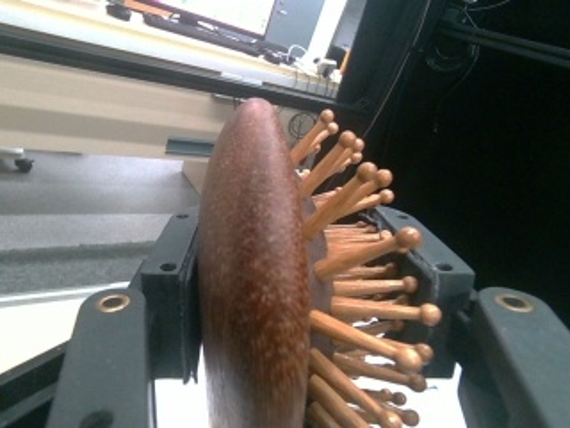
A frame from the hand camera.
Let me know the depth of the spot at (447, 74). Approx. 1332 millimeters
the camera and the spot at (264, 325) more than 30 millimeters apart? Yes
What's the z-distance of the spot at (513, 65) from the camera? Approx. 1169 millimeters
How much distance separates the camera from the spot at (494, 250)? Approx. 1229 millimeters
